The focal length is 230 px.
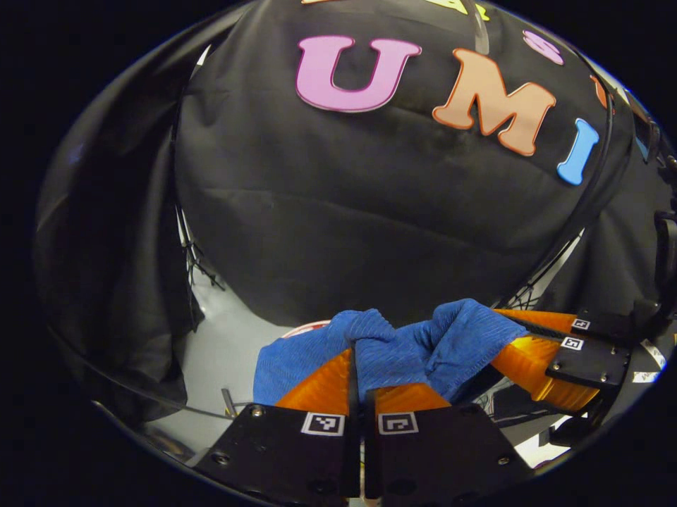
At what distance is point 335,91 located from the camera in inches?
14.05

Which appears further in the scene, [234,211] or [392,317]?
[392,317]

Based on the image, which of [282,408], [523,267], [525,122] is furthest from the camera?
[523,267]

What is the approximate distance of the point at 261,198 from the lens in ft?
1.720

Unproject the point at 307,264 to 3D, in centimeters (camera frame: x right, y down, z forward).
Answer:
(-8.9, 3.6, 64.7)

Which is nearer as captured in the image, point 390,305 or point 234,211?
point 234,211

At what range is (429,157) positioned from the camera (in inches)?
17.24

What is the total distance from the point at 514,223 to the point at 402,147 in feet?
1.237

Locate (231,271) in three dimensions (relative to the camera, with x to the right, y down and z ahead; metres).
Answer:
(-0.349, 0.064, 0.674)

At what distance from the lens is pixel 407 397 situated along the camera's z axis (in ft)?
0.267

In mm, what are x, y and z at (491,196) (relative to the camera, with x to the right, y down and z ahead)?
(381, -170, 459)

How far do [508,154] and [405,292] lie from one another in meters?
0.550

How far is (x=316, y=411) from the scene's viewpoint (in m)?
0.071

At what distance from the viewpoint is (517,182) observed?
1.365 ft

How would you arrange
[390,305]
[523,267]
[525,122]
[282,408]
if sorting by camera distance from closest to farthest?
[282,408], [525,122], [523,267], [390,305]

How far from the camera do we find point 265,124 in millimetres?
417

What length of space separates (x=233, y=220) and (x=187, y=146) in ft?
0.957

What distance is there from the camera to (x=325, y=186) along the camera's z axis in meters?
0.502

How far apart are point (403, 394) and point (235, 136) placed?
599 millimetres

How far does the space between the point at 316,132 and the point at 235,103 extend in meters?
0.234

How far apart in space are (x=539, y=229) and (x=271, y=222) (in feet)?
2.407

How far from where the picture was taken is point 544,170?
0.361 meters

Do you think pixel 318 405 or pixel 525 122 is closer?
pixel 318 405
